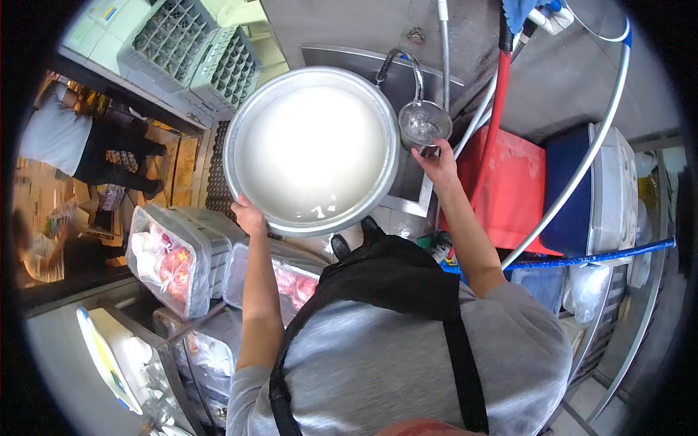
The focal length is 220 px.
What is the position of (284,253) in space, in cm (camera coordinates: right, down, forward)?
(-34.4, 15.0, 107.5)

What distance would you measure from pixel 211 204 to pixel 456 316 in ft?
4.873

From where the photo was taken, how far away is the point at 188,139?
49.81 inches

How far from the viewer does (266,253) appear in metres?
0.431

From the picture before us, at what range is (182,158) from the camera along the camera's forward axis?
1.271 meters

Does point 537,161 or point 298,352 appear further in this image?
point 537,161

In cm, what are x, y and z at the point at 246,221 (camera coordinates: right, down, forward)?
(-23.3, -0.5, 45.3)

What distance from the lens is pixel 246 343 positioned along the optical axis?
0.904 feet

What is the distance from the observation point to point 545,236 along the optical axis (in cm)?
66.5

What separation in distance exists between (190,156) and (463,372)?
1.824 metres

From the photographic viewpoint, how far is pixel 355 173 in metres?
0.518

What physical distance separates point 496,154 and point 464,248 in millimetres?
575

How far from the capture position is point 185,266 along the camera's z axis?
691 mm

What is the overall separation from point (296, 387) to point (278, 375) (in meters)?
0.034

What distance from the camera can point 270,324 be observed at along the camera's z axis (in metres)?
0.313

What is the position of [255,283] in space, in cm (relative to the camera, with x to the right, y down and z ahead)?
(-17.5, 10.8, 36.4)

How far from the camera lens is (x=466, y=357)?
5.63 inches

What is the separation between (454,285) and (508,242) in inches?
27.44

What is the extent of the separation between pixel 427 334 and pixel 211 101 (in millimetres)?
1418
